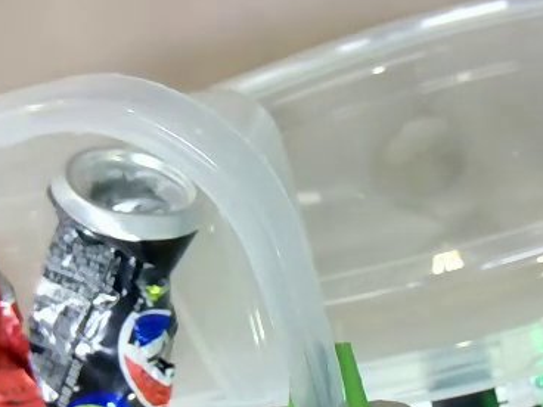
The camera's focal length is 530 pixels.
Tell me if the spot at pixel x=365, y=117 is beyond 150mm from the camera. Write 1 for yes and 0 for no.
1
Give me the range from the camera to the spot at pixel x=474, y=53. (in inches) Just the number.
12.5
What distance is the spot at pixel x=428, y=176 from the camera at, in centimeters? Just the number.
35.1
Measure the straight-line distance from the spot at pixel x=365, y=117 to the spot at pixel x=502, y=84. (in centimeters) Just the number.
9.3
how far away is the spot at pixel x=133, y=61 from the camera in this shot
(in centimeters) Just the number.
35.7
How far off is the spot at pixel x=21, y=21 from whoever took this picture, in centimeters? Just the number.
35.9
